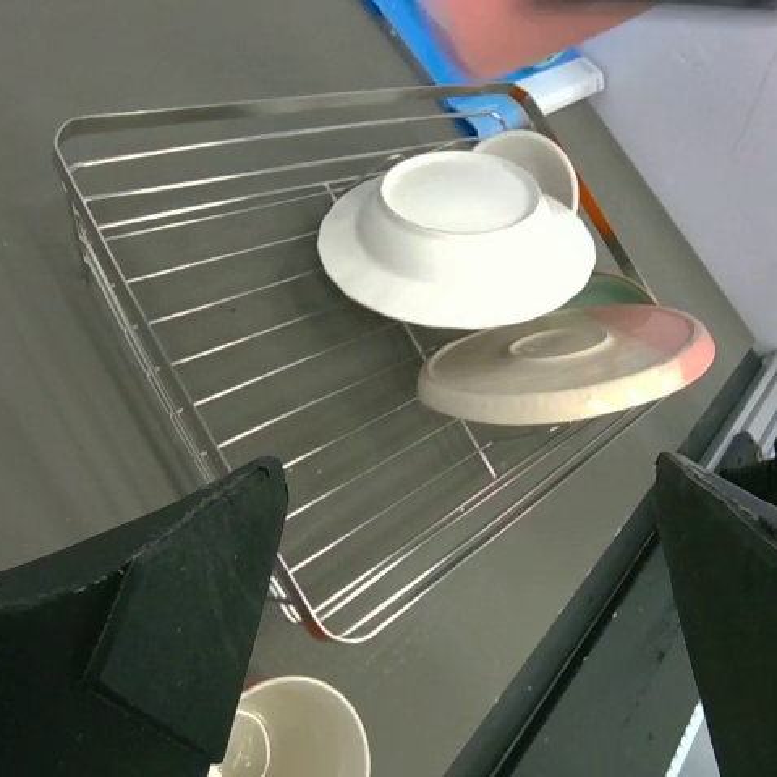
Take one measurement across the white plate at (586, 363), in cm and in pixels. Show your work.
True size ≈ 19.1 cm
Edges: (421, 399), (708, 333)
Apparent size = √((708 - 421)² + (399 - 333)²) = 294 px
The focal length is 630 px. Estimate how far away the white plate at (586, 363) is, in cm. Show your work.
Depth = focal length · true size / apparent size = 630 · 19.1 / 294 = 40.9 cm
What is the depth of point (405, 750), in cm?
41.1
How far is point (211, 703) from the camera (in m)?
0.108
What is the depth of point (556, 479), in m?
0.562
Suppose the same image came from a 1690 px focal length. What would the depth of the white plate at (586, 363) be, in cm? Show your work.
Depth = focal length · true size / apparent size = 1690 · 19.1 / 294 = 109.8 cm
